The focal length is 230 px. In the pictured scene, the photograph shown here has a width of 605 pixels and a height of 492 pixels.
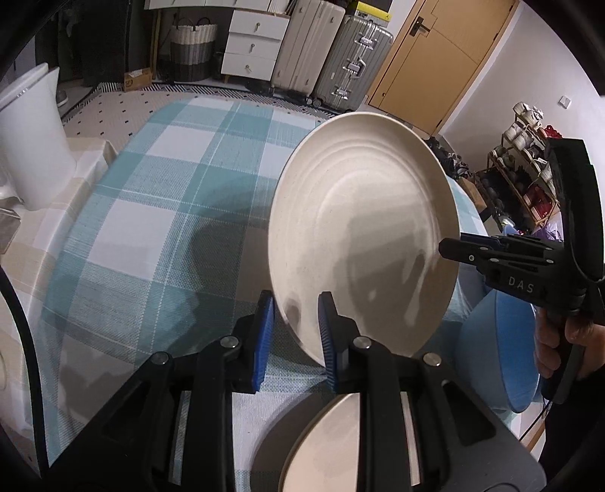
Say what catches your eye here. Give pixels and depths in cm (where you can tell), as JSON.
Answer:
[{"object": "shoe rack", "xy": [525, 177]}, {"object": "checked tablecloth", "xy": [159, 211], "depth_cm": 22.1}, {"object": "cream plate", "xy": [362, 235], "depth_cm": 18.3}, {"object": "white bin", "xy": [34, 139]}]

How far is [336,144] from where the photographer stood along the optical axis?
161mm

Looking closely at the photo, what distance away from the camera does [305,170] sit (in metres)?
0.151

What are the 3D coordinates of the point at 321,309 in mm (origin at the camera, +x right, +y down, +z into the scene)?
(12, 36, 108)

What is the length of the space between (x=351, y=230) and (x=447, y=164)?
7.032 feet

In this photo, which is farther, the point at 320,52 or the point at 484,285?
the point at 320,52

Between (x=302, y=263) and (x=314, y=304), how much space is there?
0.030 m

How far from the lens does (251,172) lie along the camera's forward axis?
294 millimetres

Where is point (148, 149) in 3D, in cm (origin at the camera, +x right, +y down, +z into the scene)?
(-21.2, -12.4, 26.3)

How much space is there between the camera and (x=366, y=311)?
16.4 cm

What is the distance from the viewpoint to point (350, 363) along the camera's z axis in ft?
0.231

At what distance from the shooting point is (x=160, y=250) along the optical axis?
20.0cm

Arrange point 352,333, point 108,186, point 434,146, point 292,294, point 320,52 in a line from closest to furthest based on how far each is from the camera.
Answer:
point 352,333 < point 292,294 < point 108,186 < point 320,52 < point 434,146

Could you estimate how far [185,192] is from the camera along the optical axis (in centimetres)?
24.5

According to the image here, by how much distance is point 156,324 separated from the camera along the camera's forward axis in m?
0.163

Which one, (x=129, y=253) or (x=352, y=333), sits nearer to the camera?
(x=352, y=333)

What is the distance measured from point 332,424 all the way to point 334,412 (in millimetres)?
13

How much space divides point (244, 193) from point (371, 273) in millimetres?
174
